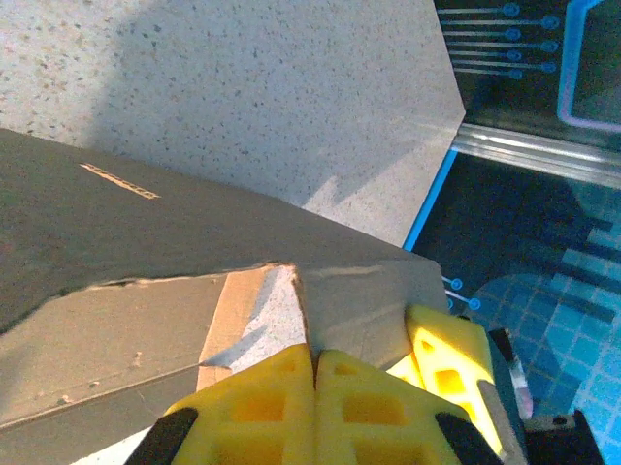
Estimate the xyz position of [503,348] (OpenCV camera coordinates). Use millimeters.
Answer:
(118, 72, 230)

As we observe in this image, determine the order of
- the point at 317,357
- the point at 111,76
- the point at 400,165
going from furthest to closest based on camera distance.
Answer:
the point at 400,165 > the point at 111,76 > the point at 317,357

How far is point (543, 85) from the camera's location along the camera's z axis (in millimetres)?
497

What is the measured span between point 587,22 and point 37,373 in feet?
1.862

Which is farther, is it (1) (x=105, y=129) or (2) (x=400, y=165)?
(2) (x=400, y=165)

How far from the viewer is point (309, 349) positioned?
90 mm

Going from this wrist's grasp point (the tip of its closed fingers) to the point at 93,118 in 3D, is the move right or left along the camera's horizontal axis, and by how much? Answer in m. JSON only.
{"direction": "left", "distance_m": 0.126}

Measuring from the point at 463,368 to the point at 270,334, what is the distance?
30.8 cm

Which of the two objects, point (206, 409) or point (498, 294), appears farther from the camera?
point (498, 294)

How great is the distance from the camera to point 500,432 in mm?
136

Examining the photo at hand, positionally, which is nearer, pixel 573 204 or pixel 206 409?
pixel 206 409

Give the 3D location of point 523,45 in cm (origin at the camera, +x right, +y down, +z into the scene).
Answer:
(25.6, -22.5, 44.8)

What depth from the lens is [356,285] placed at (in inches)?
4.80

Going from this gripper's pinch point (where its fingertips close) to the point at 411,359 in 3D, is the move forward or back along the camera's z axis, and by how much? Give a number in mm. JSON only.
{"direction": "forward", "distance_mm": 62}

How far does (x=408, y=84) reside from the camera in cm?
46.7

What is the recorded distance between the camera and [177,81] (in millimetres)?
244

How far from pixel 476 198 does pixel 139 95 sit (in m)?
0.592

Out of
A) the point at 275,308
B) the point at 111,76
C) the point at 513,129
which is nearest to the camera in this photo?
the point at 111,76

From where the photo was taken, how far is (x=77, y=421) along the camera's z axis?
261 millimetres

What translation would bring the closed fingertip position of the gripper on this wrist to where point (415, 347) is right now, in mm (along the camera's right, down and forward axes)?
(42, 13, 61)

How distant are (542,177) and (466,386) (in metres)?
0.596

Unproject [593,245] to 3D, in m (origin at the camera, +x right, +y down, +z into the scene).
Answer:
(0.423, 0.020, 0.559)

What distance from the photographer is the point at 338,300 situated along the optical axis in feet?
0.365

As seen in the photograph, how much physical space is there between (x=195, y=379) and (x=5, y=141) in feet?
0.838

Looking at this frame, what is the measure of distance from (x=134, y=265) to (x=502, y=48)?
0.538m

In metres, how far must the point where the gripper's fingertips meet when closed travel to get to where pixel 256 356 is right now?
0.348

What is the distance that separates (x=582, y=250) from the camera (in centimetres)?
56.4
